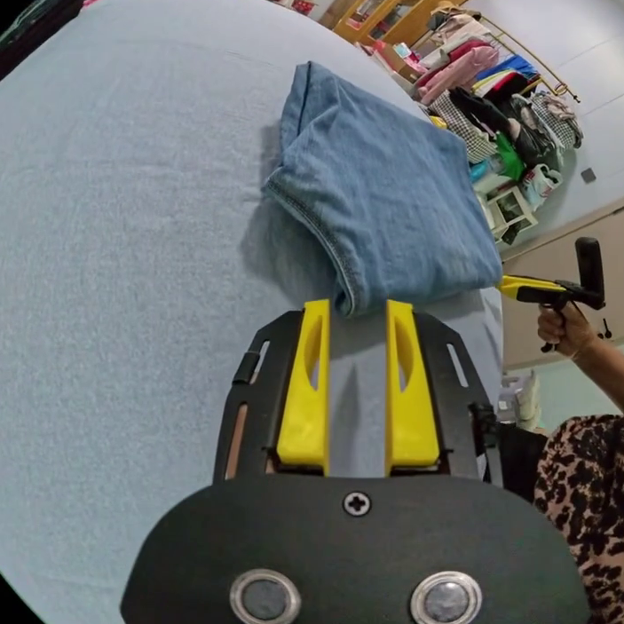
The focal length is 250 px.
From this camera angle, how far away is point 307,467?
0.209 ft

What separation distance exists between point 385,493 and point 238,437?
4.5cm

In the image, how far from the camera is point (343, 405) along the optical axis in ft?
0.61

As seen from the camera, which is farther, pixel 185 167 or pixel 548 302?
pixel 548 302

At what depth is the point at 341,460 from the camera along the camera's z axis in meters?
0.17

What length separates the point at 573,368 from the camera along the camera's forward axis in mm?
1125

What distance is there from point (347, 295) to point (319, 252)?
0.193 feet

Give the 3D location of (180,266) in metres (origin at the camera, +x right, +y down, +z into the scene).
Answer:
(-0.090, -0.030, 0.159)

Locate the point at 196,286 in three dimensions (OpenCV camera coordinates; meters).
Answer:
(-0.078, -0.017, 0.162)

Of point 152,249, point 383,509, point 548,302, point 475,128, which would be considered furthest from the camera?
point 475,128

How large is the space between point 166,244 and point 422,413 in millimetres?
179

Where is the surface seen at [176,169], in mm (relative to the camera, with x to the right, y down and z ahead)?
(-115, -113, 172)

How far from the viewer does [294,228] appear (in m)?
0.21

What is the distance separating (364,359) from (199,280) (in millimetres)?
143

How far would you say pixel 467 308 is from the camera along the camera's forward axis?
313 millimetres

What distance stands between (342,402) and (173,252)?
16.4 centimetres

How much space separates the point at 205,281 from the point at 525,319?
2171 millimetres

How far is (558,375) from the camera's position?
4.031ft

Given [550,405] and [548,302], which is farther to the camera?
[550,405]

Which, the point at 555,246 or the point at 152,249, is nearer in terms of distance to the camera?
the point at 152,249

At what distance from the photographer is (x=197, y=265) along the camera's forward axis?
0.17 metres

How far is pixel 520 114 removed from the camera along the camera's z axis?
2.981ft

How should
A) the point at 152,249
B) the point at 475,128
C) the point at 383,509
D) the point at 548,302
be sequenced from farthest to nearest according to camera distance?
the point at 475,128
the point at 548,302
the point at 152,249
the point at 383,509
